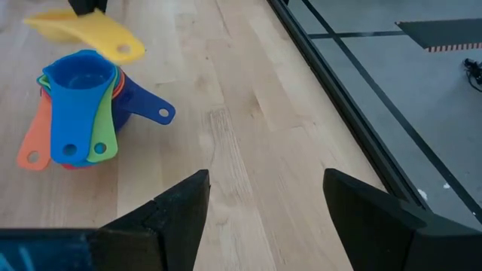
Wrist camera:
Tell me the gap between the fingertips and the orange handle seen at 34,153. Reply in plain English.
approx 229 mm
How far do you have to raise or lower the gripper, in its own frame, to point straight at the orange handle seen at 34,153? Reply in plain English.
Move 35 mm down.
